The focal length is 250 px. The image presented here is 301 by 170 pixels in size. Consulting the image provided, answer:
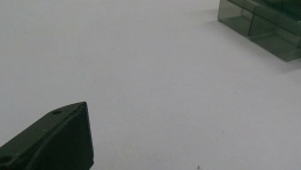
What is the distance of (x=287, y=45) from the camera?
25.2cm

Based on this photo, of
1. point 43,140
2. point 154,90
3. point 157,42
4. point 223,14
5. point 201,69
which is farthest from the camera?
point 223,14

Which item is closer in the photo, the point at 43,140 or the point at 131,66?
the point at 43,140

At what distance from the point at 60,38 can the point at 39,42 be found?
0.020 meters

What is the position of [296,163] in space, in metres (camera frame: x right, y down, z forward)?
(0.097, 0.052, 0.151)

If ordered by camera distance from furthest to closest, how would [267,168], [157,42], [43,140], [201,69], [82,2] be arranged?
[82,2] > [157,42] > [201,69] > [267,168] > [43,140]

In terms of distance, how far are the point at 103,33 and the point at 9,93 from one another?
0.124 m

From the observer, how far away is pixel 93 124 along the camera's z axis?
7.15 inches

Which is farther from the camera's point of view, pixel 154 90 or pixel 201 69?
pixel 201 69

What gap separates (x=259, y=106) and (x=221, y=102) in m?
0.032

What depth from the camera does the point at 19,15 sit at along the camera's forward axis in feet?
1.085

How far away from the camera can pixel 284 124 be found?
18.1 centimetres

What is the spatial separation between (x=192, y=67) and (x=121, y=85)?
7.3 cm

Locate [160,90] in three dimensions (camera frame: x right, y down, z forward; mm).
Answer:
(9, 5, 215)

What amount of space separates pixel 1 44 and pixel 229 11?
0.840 ft

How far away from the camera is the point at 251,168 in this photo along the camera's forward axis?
14.9cm

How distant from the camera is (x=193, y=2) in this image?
1.325 feet

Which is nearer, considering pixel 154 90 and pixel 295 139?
pixel 295 139

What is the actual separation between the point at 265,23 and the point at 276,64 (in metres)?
0.048

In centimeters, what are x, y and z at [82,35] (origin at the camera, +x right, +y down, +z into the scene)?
(-7.2, -5.4, 29.6)

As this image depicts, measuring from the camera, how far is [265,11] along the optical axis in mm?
266

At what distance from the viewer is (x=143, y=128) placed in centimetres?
17.8

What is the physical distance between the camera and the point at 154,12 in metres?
0.363
